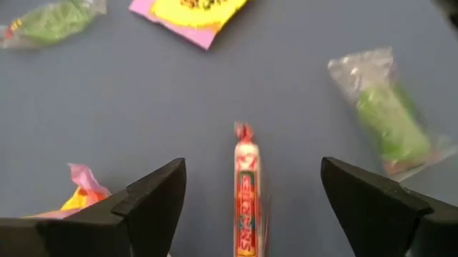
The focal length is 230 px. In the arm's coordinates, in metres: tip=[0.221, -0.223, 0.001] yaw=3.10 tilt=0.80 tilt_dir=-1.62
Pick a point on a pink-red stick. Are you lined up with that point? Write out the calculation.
Pink-red stick: at (246, 193)
Where the gripper would land if lowered straight down: (251, 175)
Offset right in the picture ~ -0.003 m
Offset up in the picture ~ -0.008 m
Picture right, in the arm's axes = (cos(yaw), sin(yaw)) = (cos(3.10), sin(3.10)) = (-0.999, 0.042)
Picture up, in the arm's axes = (-sin(yaw), cos(yaw)) = (-0.042, -0.999)
Move = offset right * picture right + offset up * picture up = -0.003 * (-0.999, 0.042) + (-0.008) * (-0.042, -0.999) = (0.003, 0.008) m
New position = tip + move = (0.221, -0.223) + (0.003, 0.008) = (0.224, -0.215) m
Length of the move = sqrt(0.003**2 + 0.008**2) = 0.009 m
Lined up (within 0.02 m)? 0.009 < 0.02, so yes
